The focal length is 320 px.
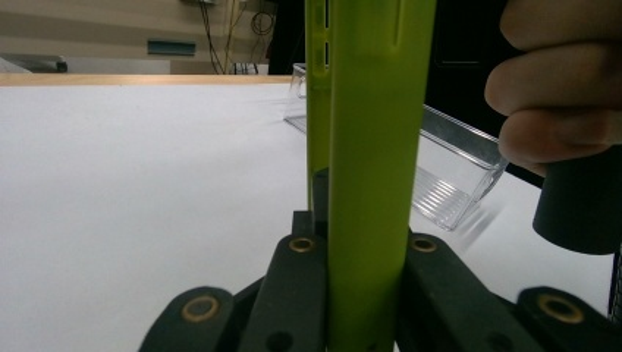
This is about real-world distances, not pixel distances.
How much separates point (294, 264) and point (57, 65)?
7.023ft

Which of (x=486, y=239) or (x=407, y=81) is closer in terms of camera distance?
(x=407, y=81)

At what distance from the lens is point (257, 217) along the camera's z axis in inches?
9.70

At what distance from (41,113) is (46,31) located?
115.3cm

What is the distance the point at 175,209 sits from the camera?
0.757 ft

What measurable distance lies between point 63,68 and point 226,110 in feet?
5.969

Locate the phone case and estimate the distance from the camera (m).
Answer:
(370, 147), 0.058 m

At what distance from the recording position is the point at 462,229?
0.309m

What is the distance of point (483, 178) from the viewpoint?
11.54 inches

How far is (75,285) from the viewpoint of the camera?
0.164 metres

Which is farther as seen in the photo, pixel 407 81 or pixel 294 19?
pixel 294 19

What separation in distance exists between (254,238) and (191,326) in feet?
0.579

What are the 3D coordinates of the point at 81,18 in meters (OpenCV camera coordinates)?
(-0.835, -0.573, 1.146)

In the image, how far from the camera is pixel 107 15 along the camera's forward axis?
46.94 inches

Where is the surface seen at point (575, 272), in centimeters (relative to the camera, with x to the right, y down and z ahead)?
(24.9, 9.1, 29.5)

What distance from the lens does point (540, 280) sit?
27.1 cm

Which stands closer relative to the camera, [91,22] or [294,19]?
[91,22]

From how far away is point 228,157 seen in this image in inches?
12.17
